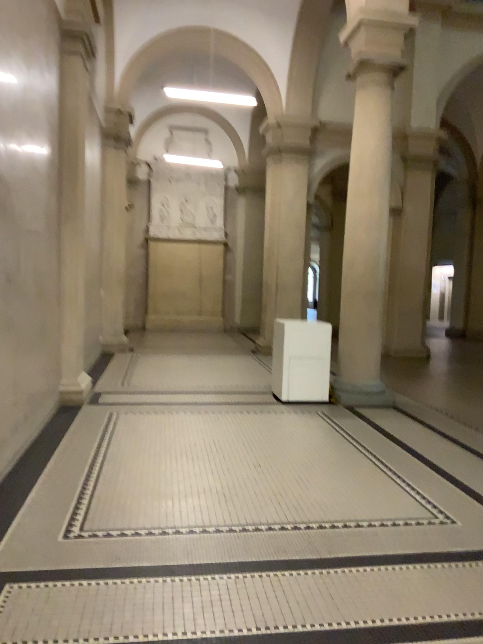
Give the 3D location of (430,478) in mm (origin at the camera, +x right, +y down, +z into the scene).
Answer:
(1444, 1214, 4105)

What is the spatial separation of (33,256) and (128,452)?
1843 mm

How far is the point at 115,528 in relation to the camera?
3.14m

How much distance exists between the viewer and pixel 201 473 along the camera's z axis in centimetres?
406

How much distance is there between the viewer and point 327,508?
3.52 meters

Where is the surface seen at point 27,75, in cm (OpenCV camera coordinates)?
(-161, -183, 399)

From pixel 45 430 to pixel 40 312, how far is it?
1104 mm

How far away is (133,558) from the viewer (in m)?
2.81

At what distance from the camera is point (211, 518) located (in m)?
3.31

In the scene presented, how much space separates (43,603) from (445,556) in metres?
2.09

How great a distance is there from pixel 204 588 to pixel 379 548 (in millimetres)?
1055

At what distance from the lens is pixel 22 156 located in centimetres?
410

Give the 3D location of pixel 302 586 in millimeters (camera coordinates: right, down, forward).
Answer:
(290, 1302, 2611)

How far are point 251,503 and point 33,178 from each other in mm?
3039

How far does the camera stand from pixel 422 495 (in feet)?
12.4

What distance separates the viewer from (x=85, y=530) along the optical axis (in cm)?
310

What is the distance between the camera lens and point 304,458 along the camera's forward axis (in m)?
4.47
